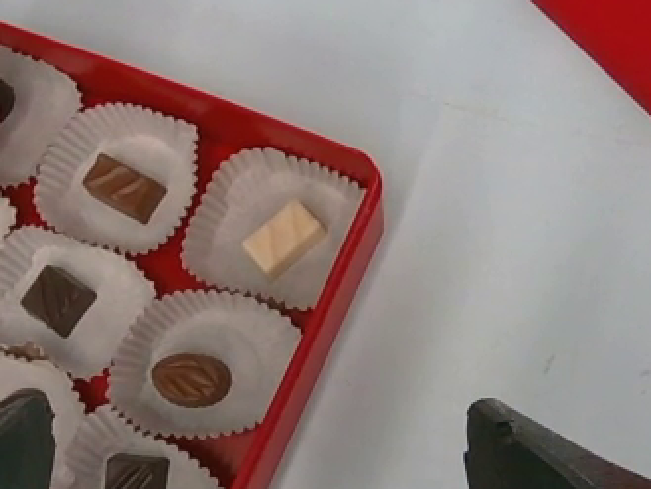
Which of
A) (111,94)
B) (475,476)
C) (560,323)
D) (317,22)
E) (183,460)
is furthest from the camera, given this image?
(317,22)

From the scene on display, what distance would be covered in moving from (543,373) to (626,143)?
0.369 ft

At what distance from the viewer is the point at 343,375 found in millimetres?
349

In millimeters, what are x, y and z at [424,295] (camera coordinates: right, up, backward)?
(44, -24, -356)

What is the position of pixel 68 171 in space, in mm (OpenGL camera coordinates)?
(-125, 35, -372)

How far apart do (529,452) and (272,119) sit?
0.231 m

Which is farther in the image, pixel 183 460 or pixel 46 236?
pixel 46 236

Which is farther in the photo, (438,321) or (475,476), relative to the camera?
(438,321)

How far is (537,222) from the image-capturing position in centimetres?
36.1

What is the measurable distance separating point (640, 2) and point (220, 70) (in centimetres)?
20.1

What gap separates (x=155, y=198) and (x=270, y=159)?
0.058 metres

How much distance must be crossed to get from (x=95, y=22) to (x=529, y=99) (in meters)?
0.225

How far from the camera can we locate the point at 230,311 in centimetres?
34.4

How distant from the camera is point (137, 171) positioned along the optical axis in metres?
0.372

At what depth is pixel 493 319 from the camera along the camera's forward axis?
0.350 metres

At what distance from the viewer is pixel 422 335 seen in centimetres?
35.1

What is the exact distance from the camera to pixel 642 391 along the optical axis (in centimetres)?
33.6

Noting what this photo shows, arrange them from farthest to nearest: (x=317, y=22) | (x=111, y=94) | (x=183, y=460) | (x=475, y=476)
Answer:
(x=317, y=22) → (x=111, y=94) → (x=183, y=460) → (x=475, y=476)

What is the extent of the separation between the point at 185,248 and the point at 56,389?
88 millimetres

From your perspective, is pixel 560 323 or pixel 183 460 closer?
pixel 183 460

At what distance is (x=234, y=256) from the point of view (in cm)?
35.6

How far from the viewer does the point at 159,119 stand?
367 mm

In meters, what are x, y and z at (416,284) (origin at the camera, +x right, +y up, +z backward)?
(0.041, -0.019, -0.358)
